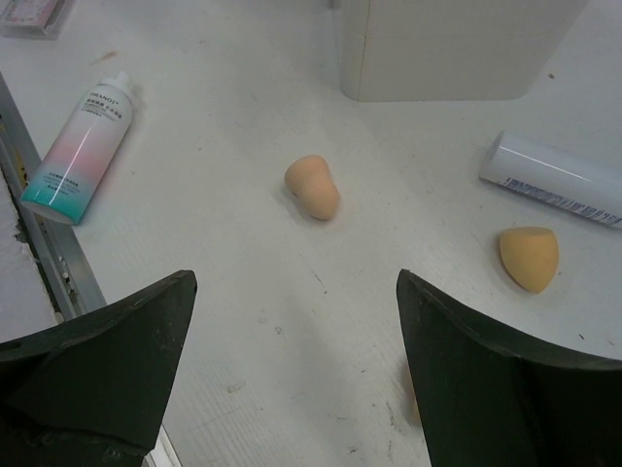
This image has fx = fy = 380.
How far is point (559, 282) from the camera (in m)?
0.31
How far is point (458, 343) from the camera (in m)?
0.09
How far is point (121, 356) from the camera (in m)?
0.09
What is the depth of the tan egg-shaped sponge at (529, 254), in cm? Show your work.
Real size ≈ 5.0 cm
Edge pixels: (529, 227), (529, 291)
Size in the image = 291 − 227 = 64 px
Distance = focal length × real size ÷ size in the image = 380 × 5.0 ÷ 64 = 29.7 cm
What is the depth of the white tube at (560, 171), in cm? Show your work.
Real size ≈ 4.3 cm
Edge pixels: (549, 204), (568, 152)
Size in the image = √((568 − 549)² + (204 − 152)²) = 55 px
Distance = focal length × real size ÷ size in the image = 380 × 4.3 ÷ 55 = 29.7 cm
